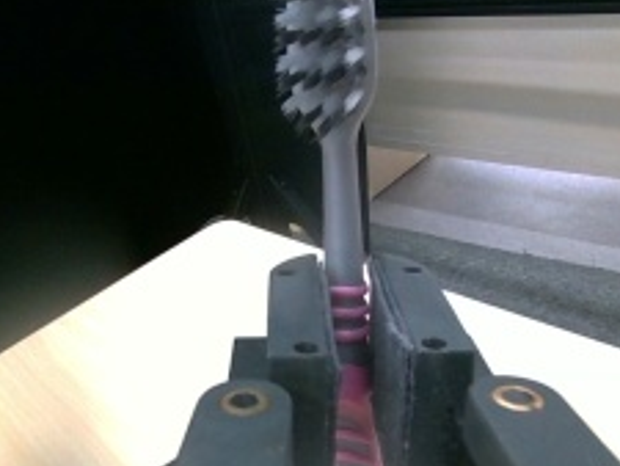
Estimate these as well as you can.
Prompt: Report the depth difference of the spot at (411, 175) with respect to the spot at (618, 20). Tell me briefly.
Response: The range offset of the spot at (411, 175) beyond the spot at (618, 20) is 0.92m.

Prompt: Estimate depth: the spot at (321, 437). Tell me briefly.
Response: The z-distance from the camera to the spot at (321, 437) is 0.08m.

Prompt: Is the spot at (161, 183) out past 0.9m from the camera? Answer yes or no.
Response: yes

